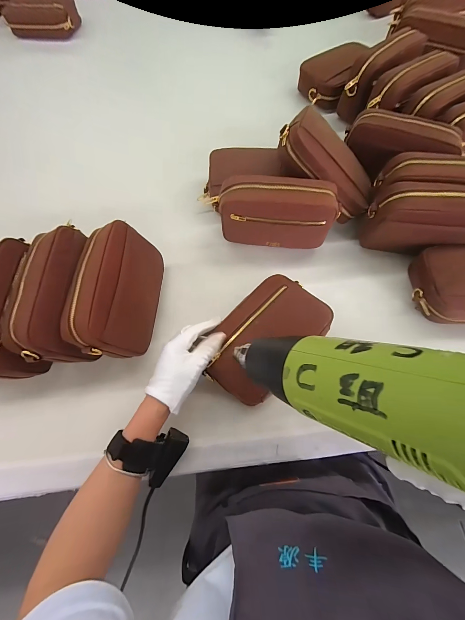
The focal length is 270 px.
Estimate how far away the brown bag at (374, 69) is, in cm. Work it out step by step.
Edge pixels: (336, 113), (419, 31)
True span ≈ 25.1 cm
Span in the image = √((419 - 336)² + (113 - 31)²) = 117 px
Depth = focal length · true span / span in the image = 270 · 25.1 / 117 = 57.9 cm
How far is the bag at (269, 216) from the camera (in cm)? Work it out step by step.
Edge pixels: (216, 205), (338, 215)
True span ≈ 21.3 cm
Span in the image = √((338 - 216)² + (215 - 205)²) = 122 px
Depth = focal length · true span / span in the image = 270 · 21.3 / 122 = 47.1 cm
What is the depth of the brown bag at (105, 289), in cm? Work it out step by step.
Edge pixels: (128, 224), (92, 356)
True span ≈ 21.1 cm
Span in the image = √((128 - 92)² + (356 - 224)²) = 137 px
Depth = focal length · true span / span in the image = 270 · 21.1 / 137 = 41.6 cm
